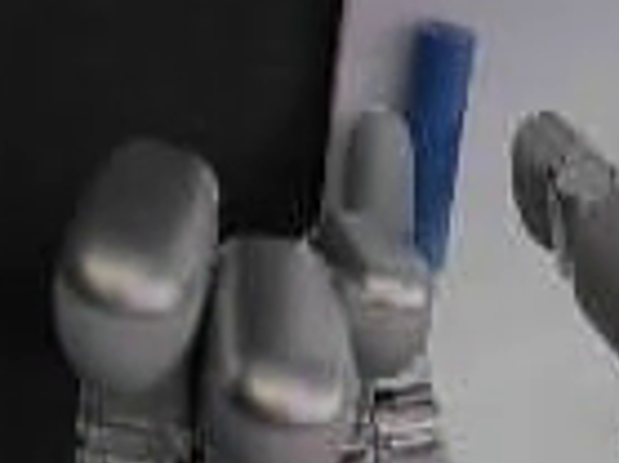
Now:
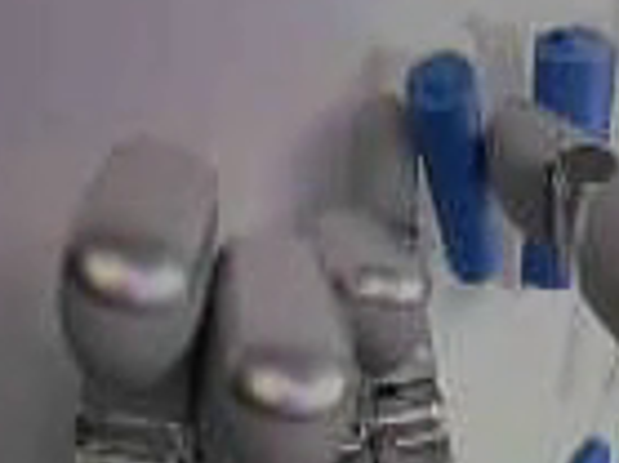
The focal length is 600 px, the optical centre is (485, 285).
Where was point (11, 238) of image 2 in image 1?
[444, 6]
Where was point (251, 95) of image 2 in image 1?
[594, 14]
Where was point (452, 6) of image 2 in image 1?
out of view
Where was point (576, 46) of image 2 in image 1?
out of view
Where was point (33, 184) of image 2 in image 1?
out of view
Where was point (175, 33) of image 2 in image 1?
out of view
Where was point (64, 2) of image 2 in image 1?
out of view
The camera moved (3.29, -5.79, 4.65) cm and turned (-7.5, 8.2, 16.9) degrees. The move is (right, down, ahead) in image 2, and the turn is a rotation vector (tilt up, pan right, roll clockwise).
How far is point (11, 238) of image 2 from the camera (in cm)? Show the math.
In image 1: (444, 6)
Lens distortion: too large to triangulate
Estimated depth ≈ 8.3 cm
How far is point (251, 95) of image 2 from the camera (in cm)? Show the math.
In image 1: (594, 14)
Lens distortion: too large to triangulate
Estimated depth ≈ 11.4 cm
